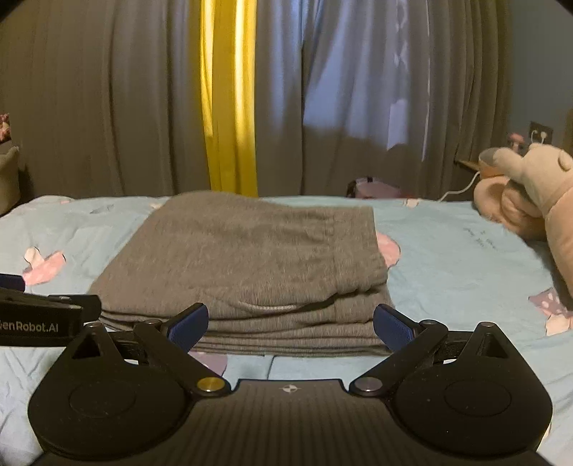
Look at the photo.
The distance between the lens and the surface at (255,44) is 0.984 metres.
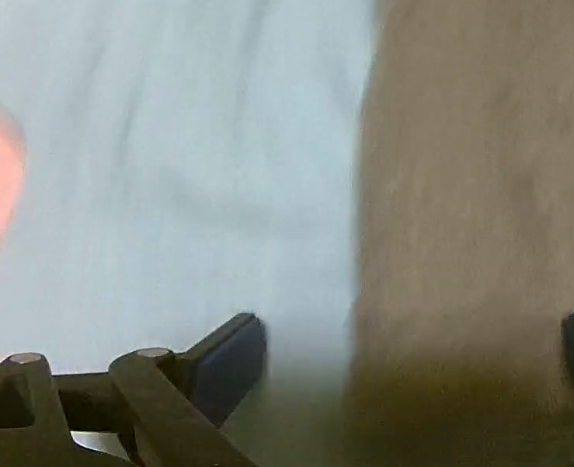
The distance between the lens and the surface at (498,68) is 0.195 metres.
